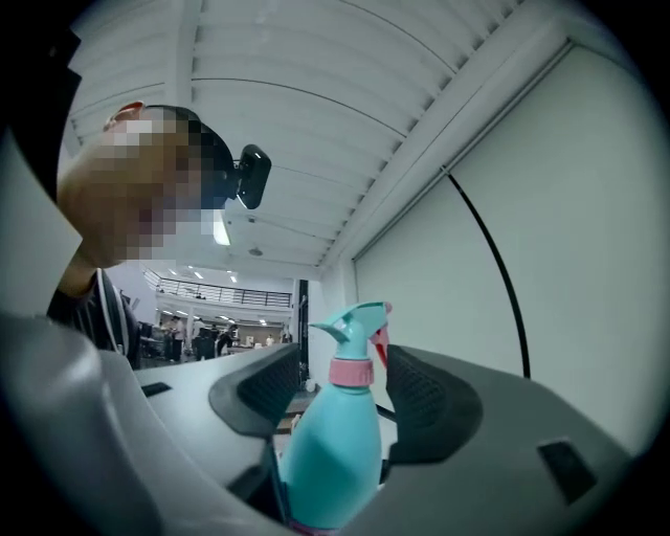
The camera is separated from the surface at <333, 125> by 41.9 in.
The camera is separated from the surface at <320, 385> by 104.9 in.
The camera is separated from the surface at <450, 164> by 40.3 in.
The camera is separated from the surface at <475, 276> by 33.4 in.
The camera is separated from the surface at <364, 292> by 84.4 in.
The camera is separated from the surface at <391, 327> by 61.9 in.
